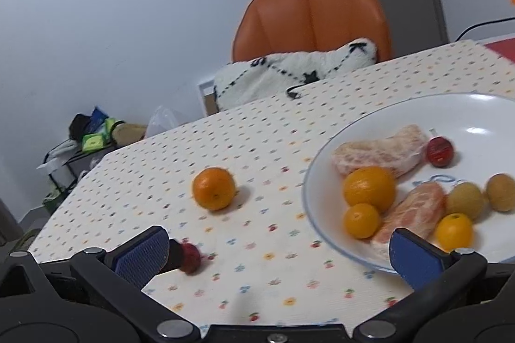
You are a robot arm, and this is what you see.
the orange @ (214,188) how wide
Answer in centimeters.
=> 4.2 cm
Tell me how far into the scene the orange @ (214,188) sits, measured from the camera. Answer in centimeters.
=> 32.1 cm
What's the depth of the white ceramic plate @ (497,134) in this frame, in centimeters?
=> 25.2 cm
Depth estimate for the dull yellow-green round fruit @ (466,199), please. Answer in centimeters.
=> 19.9 cm
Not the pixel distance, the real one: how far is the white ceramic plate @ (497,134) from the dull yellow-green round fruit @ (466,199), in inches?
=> 3.7 in
